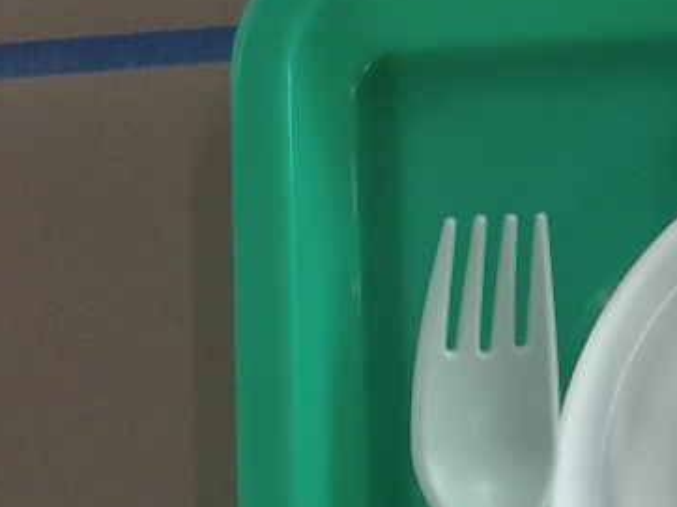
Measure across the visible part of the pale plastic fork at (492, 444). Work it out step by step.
Physical span: about 2.4 cm
Endpoints: (412, 444), (556, 444)
Apparent span = 556 - 412 = 144 px
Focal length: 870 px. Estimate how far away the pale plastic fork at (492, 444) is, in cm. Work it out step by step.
Distance from the camera = focal length * physical span / apparent span = 870 * 2.4 / 144 = 14.5 cm
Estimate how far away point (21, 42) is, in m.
0.21
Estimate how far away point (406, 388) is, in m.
0.19
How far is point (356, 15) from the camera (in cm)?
17.8
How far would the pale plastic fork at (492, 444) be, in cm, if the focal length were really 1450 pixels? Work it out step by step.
Distance from the camera = focal length * physical span / apparent span = 1450 * 2.4 / 144 = 24.2 cm
